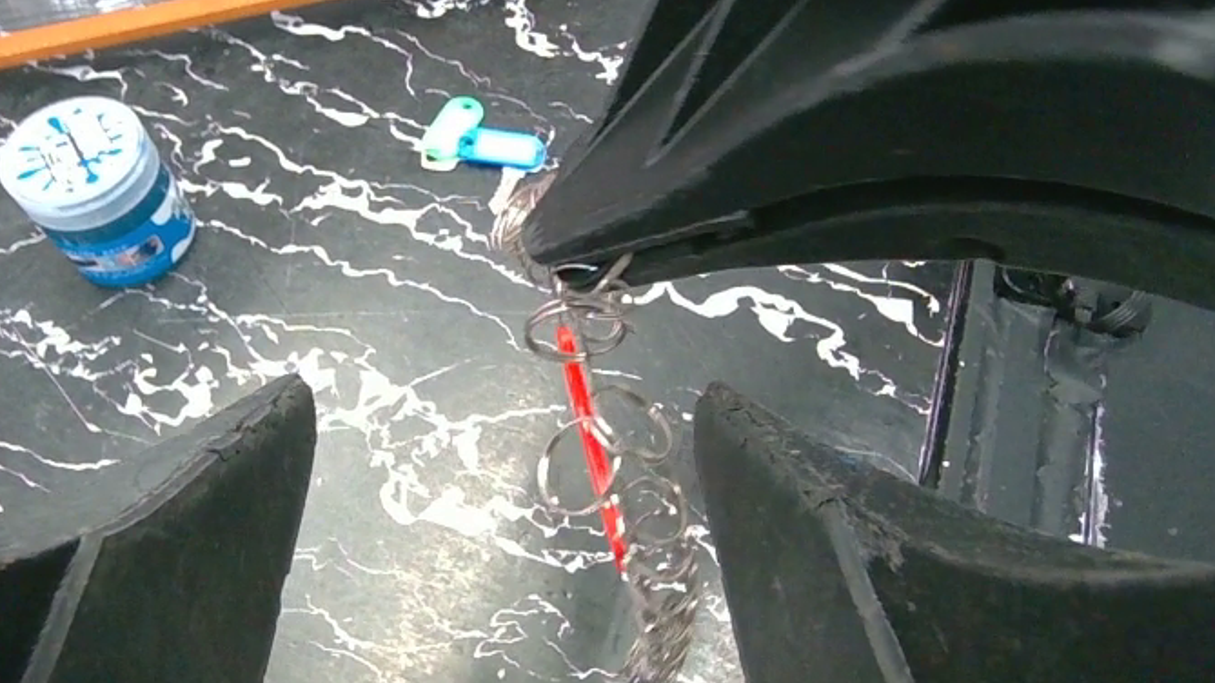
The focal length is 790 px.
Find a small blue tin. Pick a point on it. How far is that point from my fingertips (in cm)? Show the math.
Where the fingertips would meet: at (501, 392), depth ≈ 14.9 cm
Small blue tin: at (88, 177), depth ≈ 34.2 cm
Ahead = object depth − fingertip depth = 34.2 − 14.9 = 19.3 cm
Right of the fingertips ≈ -18.4 cm
Down from the fingertips ≈ -7.1 cm
Total distance = √(ahead² + right² + down²) = √(19.3² + (-18.4)² + (-7.1)²) = 27.6 cm
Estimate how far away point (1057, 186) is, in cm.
8.7
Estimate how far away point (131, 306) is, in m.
0.388
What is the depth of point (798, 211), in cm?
11.6
